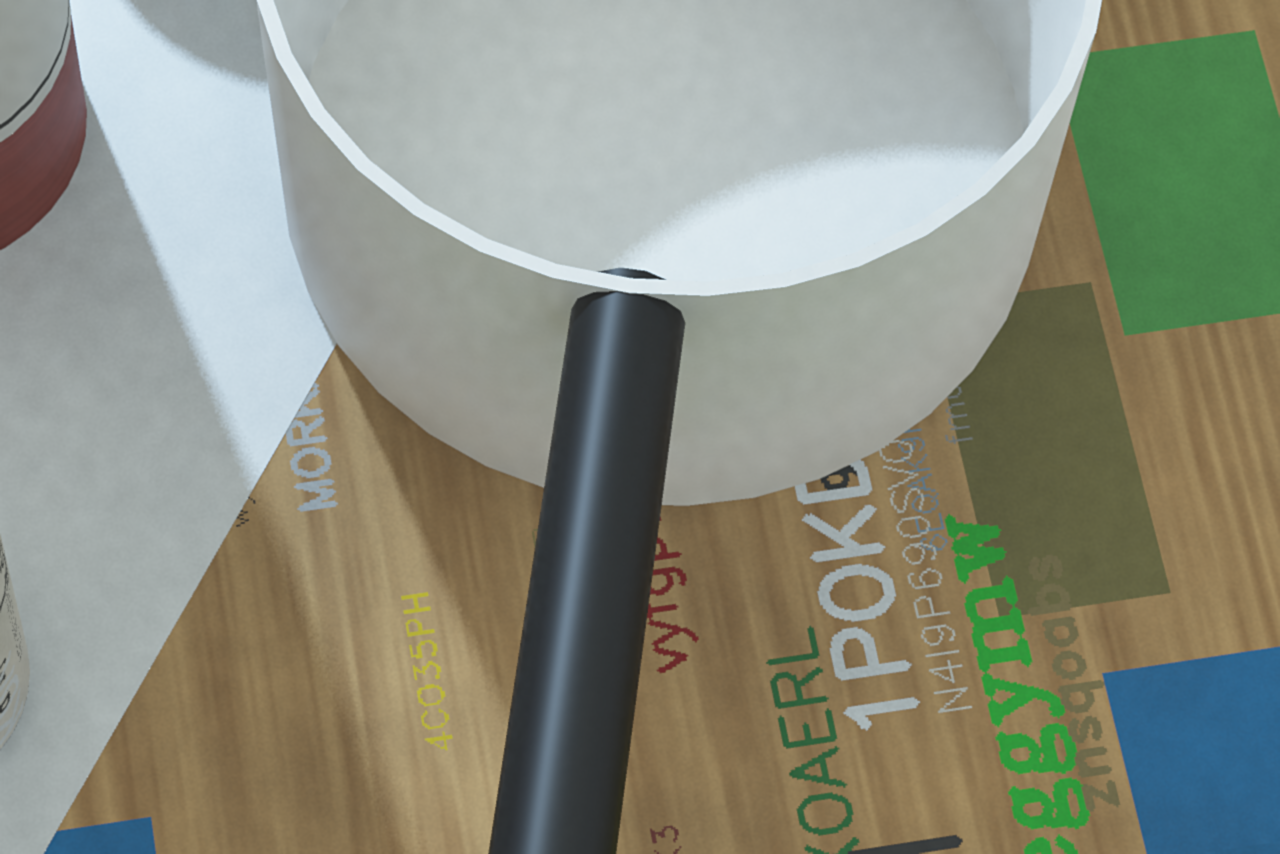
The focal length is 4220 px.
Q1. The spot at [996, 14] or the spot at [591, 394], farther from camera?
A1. The spot at [996, 14].

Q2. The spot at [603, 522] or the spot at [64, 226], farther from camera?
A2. The spot at [64, 226].

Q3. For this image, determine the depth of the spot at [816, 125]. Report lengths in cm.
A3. About 92.0 cm.

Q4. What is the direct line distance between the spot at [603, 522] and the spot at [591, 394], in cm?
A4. About 3.0 cm.

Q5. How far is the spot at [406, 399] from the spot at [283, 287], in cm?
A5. About 4.2 cm.

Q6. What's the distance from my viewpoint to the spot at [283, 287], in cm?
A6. About 90.2 cm.

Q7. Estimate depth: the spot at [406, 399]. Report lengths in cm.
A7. About 88.1 cm.

